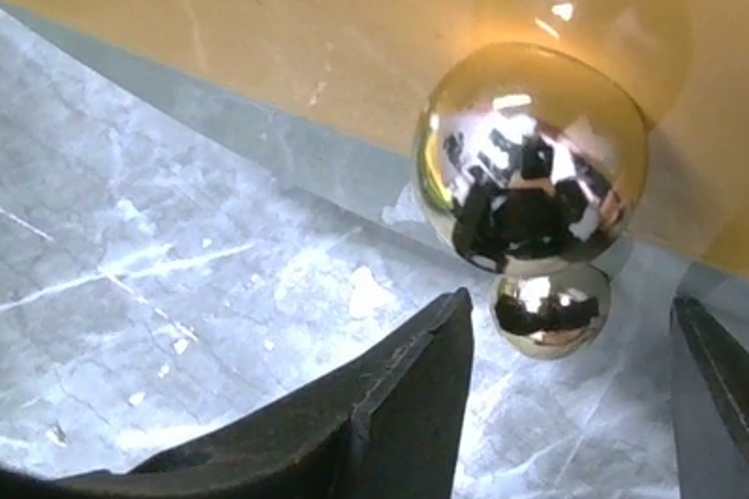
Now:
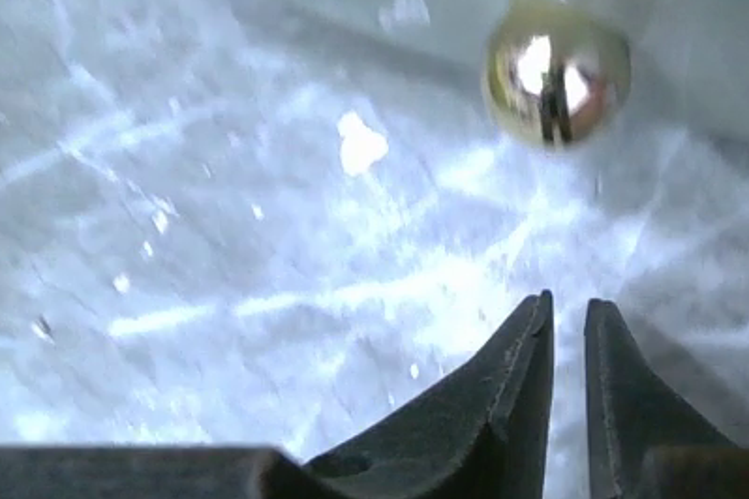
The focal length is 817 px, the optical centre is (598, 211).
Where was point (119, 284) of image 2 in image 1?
[133, 398]
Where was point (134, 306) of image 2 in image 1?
[145, 420]
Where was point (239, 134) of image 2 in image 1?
[260, 273]
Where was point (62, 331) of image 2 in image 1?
[75, 437]
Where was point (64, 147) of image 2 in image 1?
[101, 270]
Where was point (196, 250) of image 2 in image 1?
[208, 374]
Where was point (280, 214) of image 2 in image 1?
[288, 348]
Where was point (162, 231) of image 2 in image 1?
[180, 354]
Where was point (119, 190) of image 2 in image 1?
[145, 313]
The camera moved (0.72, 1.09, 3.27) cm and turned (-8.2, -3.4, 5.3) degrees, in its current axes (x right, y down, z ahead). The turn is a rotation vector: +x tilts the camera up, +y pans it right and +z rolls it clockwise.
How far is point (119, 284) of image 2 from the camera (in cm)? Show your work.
Same point in image 1: (133, 398)
Lens distortion: small
With the camera's turn undone = (133, 398) rotated by (8.2, 3.4, -5.3) degrees = (218, 312)
Shift in x = 218 - 119 = 99 px
Pixels from centre = 218 - 598 = -380 px
Depth = (focal length * move right - pixels from centre * move ahead) / shift = (817 * 0.72 - (-380) * 3.27) / 99 = (588.24 - (-1242.6)) / 99 = 1830.84 / 99 = 18.5 cm
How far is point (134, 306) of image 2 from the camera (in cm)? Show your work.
Same point in image 1: (145, 420)
Lens distortion: small
With the camera's turn undone = (145, 420) rotated by (8.2, 3.4, -5.3) degrees = (233, 331)
Shift in x = 233 - 134 = 99 px
Pixels from centre = 233 - 598 = -365 px
Depth = (focal length * move right - pixels from centre * move ahead) / shift = (817 * 0.72 - (-365) * 3.27) / 99 = (588.24 - (-1193.55)) / 99 = 1781.79 / 99 = 18.0 cm
